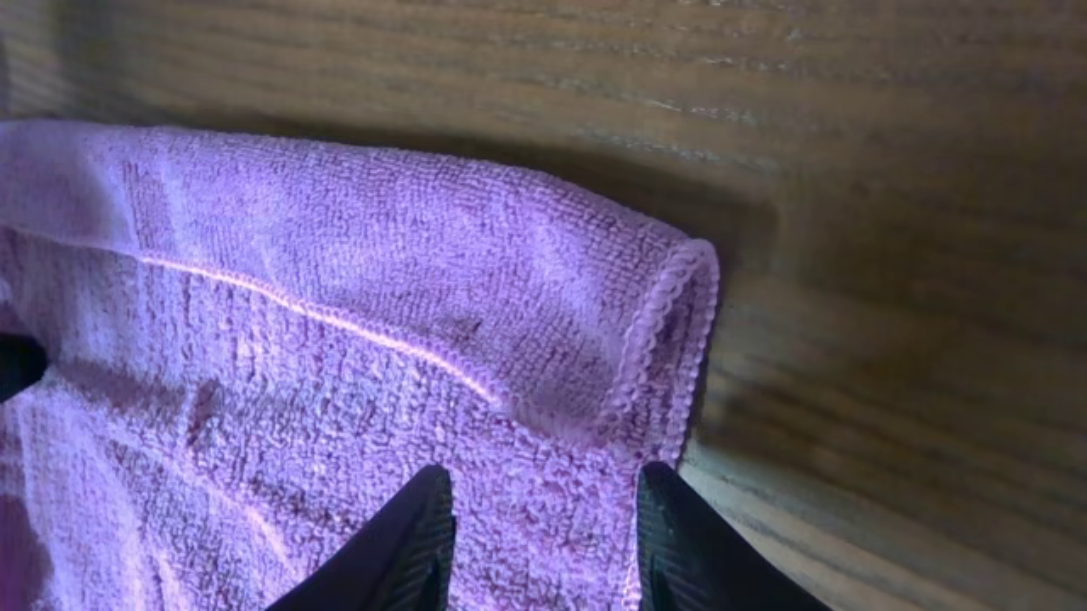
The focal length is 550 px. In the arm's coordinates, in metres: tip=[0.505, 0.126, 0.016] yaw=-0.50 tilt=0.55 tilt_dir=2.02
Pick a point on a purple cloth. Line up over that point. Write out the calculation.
Purple cloth: pixel (326, 314)
Going straight down, the gripper lands at: (587, 458)
Offset right in the picture ≈ -0.069 m
Offset up in the picture ≈ 0.027 m
Picture right, in the arm's axes = (cos(yaw), sin(yaw)) = (cos(-0.50), sin(-0.50)) = (0.878, -0.479)
Picture up, in the arm's axes = (-sin(yaw), cos(yaw)) = (0.479, 0.878)
Move = offset right * picture right + offset up * picture up = -0.069 * (0.878, -0.479) + 0.027 * (0.479, 0.878) = (-0.048, 0.057) m
Goal = tip + move = (0.505, 0.126) + (-0.048, 0.057) = (0.457, 0.183) m
Length of the move = sqrt((-0.048)^2 + 0.057^2) = 0.075 m
Lined up to begin with (within 0.02 m)? 0.075 >= 0.02, so no
